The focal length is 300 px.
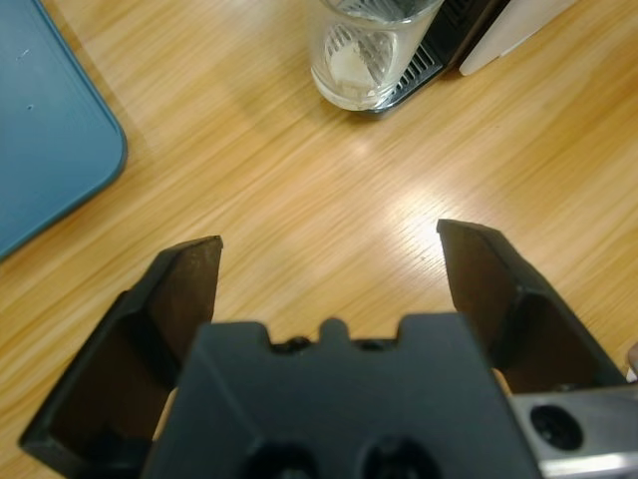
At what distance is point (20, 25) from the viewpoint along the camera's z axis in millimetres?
214

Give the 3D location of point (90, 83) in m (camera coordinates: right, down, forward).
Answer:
(-0.173, -0.129, 0.213)

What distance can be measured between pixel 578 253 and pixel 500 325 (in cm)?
23.0

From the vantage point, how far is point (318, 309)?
23.1cm

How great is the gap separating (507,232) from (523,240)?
0.015m

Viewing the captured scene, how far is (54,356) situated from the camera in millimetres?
219

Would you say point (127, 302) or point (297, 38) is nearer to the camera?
point (127, 302)

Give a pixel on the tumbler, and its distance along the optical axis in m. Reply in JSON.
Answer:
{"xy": [371, 41], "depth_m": 0.141}

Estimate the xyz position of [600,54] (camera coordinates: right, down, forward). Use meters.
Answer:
(0.239, -0.178, 0.245)

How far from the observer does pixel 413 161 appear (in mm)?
236

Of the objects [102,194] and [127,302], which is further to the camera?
[102,194]

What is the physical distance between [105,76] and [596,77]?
1.317ft

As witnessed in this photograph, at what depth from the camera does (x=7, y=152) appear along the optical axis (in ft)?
0.708

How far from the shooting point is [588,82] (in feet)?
0.802

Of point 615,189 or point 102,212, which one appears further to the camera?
point 615,189

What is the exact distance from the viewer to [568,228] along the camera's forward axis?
0.797 ft

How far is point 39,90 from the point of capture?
216mm

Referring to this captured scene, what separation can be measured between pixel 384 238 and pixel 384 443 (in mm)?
202
